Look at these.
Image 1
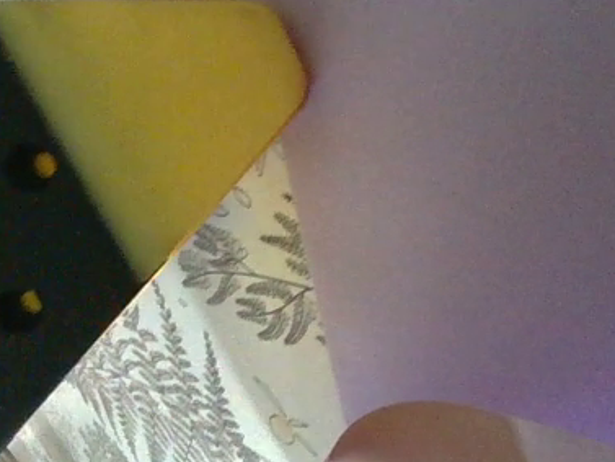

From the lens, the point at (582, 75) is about 6.8 centimeters away.
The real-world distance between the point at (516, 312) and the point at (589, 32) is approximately 3.7 centimeters.
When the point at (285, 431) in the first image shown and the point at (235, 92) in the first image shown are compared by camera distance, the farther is the point at (285, 431) in the first image shown.
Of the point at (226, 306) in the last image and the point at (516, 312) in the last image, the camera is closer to the point at (516, 312) in the last image.
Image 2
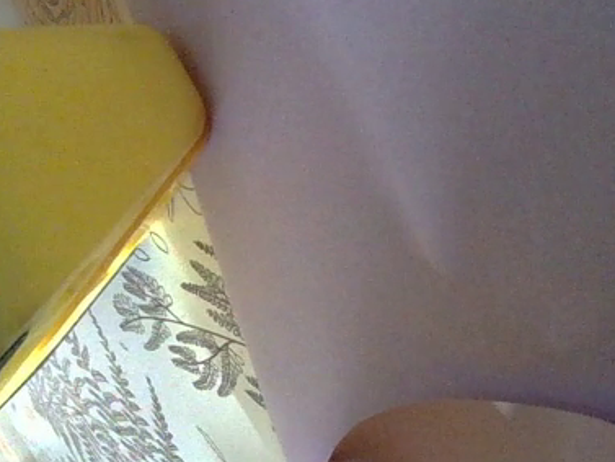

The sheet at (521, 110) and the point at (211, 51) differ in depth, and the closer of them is the sheet at (521, 110).
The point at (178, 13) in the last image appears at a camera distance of 8.3 centimeters.
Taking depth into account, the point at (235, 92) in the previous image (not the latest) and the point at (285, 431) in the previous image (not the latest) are 8.9 centimeters apart.
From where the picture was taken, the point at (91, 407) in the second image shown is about 20.0 centimeters away.
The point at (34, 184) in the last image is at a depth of 6.7 centimeters.
